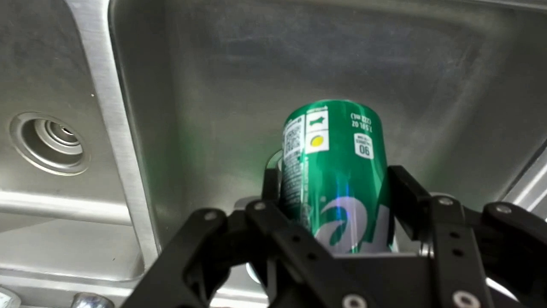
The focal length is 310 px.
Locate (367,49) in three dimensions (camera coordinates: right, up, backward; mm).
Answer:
(100, 111, -344)

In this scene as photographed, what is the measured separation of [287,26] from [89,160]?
372 mm

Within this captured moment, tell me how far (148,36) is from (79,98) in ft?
0.68

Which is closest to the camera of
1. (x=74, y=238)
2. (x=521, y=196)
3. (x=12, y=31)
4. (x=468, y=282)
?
(x=468, y=282)

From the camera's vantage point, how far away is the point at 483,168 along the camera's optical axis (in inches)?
13.11

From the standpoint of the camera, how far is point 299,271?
8.1 cm

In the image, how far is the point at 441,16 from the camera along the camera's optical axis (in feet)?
1.01

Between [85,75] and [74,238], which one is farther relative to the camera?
[74,238]

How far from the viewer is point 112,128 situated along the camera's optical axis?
10.88 inches

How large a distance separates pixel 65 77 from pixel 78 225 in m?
0.25

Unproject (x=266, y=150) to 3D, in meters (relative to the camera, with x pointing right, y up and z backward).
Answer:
(-0.015, 0.000, -0.444)

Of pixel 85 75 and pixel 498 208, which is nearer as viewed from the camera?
pixel 498 208

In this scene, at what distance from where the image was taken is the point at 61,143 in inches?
19.60

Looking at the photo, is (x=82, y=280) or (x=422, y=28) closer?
(x=422, y=28)

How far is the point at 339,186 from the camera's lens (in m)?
0.14

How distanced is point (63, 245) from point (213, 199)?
24.1 centimetres

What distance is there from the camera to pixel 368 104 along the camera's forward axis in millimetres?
392

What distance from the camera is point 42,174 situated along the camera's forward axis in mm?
501

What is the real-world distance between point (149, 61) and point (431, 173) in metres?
0.37

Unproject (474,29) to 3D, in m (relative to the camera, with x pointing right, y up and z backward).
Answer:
(0.197, 0.120, -0.310)

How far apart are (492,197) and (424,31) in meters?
0.18

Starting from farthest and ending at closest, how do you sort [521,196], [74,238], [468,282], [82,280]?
[74,238] > [82,280] > [521,196] > [468,282]

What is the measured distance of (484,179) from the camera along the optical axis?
0.33 meters
